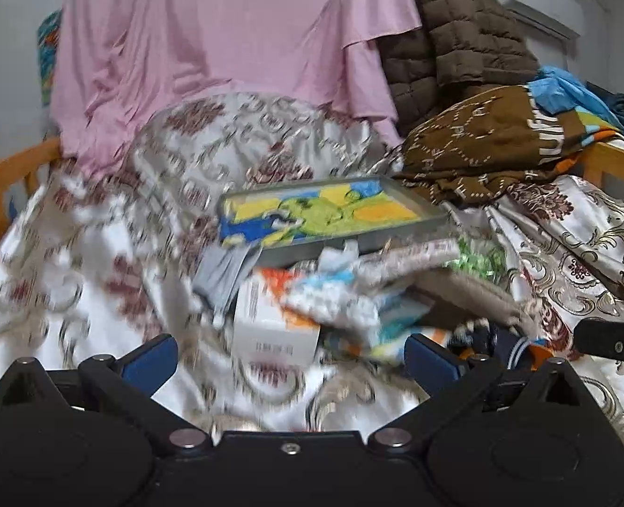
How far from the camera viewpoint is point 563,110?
22.05 inches

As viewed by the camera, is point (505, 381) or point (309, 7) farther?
point (309, 7)

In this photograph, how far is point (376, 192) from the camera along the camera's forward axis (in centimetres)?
73.3

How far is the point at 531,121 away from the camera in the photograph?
0.59m

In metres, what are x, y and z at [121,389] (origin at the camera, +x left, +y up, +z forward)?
(0.046, -0.034, 0.072)

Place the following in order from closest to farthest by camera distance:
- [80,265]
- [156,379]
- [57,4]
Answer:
[156,379], [80,265], [57,4]

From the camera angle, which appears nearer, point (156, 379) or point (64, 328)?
point (156, 379)

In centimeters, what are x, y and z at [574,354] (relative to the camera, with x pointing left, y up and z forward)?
(-28.8, -10.9, 29.2)

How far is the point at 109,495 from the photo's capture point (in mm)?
38

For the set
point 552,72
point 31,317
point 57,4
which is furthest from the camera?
point 57,4

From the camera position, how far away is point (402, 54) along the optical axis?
2.980ft

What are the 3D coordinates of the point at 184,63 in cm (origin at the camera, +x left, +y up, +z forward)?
(42.3, 64.7, 100.4)

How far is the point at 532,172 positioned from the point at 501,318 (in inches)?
17.33

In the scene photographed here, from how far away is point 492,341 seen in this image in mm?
269

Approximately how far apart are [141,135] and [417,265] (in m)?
0.79

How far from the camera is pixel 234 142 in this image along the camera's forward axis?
2.446 ft

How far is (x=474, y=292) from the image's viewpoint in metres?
0.29

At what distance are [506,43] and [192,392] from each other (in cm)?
121.4

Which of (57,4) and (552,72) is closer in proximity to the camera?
(552,72)

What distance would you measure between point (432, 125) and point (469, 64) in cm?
24.4

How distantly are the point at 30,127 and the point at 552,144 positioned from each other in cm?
159.1

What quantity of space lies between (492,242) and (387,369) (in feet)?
1.01

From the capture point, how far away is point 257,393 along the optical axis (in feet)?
0.86
